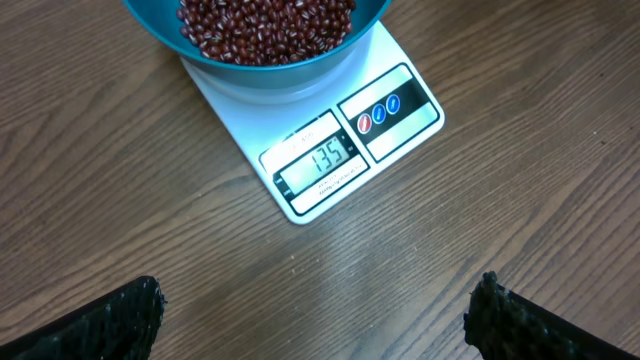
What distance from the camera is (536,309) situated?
0.073 meters

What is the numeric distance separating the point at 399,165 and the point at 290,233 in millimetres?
105

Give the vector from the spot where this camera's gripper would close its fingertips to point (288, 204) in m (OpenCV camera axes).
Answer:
(-0.023, -0.016, 0.147)

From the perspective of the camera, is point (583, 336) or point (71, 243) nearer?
point (583, 336)

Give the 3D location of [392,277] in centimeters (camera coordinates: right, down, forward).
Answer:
(5.6, 7.6, 25.6)

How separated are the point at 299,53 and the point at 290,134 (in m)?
0.058

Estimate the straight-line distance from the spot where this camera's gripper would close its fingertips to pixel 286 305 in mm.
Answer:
165

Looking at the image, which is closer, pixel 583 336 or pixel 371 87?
pixel 583 336

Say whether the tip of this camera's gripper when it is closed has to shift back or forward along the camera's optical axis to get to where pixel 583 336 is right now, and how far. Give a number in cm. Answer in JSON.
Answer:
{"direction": "back", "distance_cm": 3.3}

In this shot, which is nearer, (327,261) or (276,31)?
(276,31)

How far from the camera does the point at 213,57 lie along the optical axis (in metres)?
0.223

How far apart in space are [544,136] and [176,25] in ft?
1.018

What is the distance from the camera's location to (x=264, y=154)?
243 mm

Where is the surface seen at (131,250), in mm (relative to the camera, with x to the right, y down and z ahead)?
(-144, 53, 244)

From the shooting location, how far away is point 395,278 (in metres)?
0.256

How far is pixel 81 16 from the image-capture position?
27.2 cm

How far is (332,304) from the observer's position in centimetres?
24.9

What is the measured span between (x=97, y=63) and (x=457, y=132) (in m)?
0.308

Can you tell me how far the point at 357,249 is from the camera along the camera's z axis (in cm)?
25.7

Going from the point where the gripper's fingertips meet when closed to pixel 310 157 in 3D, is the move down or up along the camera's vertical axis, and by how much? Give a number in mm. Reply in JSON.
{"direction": "up", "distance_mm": 51}

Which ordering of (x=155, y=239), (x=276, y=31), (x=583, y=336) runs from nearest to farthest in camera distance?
(x=583, y=336) → (x=276, y=31) → (x=155, y=239)

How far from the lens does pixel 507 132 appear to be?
0.282 meters

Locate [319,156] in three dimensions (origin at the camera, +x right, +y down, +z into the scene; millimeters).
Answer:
(-1, -19, 247)

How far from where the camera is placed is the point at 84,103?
0.260 m

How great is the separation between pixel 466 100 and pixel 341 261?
176mm

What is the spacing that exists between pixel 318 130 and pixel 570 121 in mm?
229

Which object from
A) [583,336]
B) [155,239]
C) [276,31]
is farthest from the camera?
[155,239]
